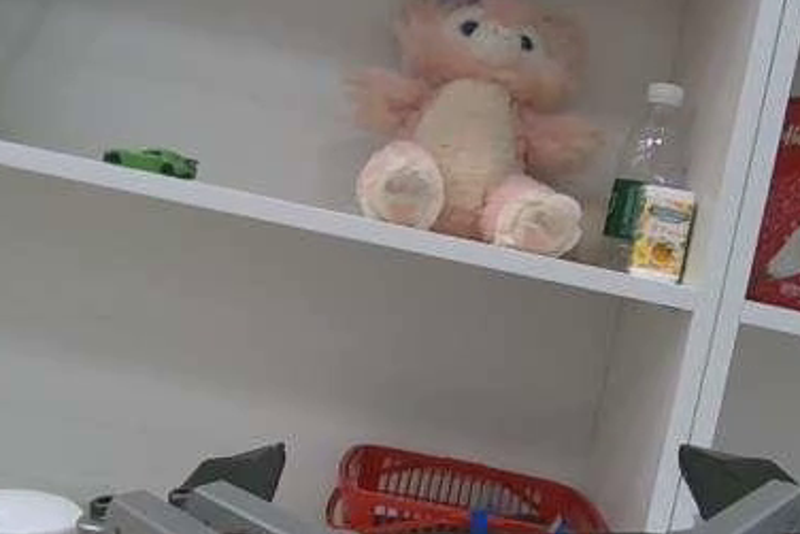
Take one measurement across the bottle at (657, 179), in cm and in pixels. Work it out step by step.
Actual span ~ 6.3 cm
Opposite edges: (616, 172), (685, 185)
Span in the image = sqrt((685 - 616)**2 + (185 - 172)**2) = 70 px
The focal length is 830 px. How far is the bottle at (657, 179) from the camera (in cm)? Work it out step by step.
Depth = focal length * actual span / span in the image = 830 * 6.3 / 70 = 74.7 cm
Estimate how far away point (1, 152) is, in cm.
64.2
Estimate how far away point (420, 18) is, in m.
0.820
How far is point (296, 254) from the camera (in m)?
0.892
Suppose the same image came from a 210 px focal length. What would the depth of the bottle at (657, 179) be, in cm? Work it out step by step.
Depth = focal length * actual span / span in the image = 210 * 6.3 / 70 = 18.9 cm
